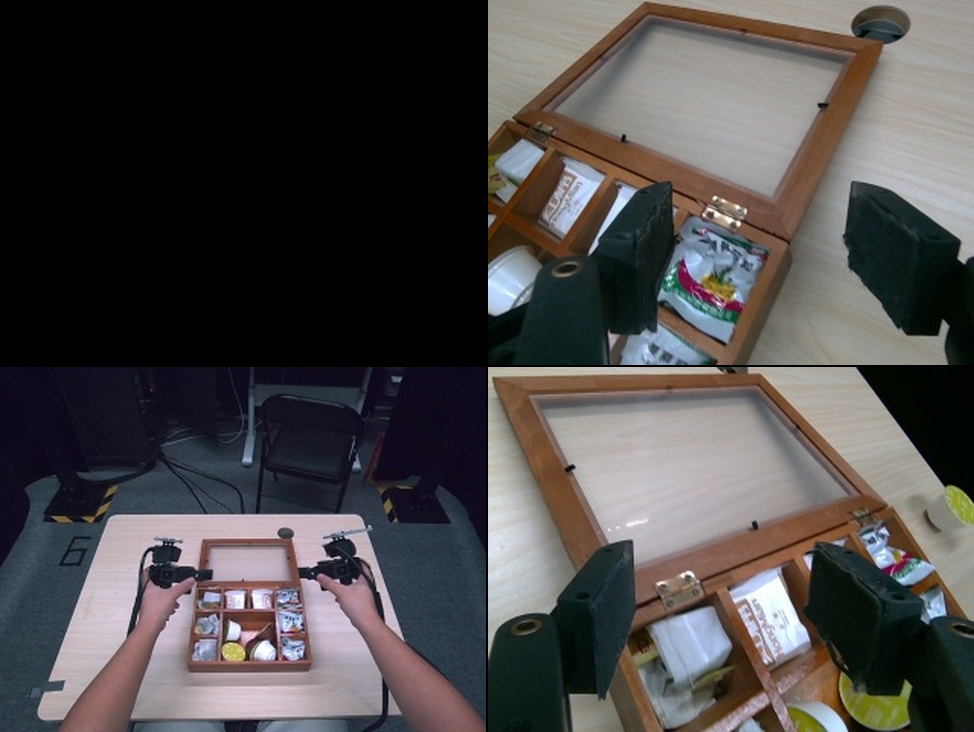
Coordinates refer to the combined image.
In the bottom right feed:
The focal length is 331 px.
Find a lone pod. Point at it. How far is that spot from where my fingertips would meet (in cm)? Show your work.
Where the fingertips would meet: at (724, 571), depth ≈ 11.4 cm
Lone pod: at (953, 509), depth ≈ 36.7 cm
Ahead = object depth − fingertip depth = 36.7 − 11.4 = 25.3 cm
Right of the fingertips ≈ 28.0 cm
Down from the fingertips ≈ -5.3 cm
Distance = √(ahead² + right² + down²) = √(25.3² + 28.0² + (-5.3)²) = 38.1 cm
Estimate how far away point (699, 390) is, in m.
0.306
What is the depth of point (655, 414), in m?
0.291
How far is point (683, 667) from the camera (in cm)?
16.0
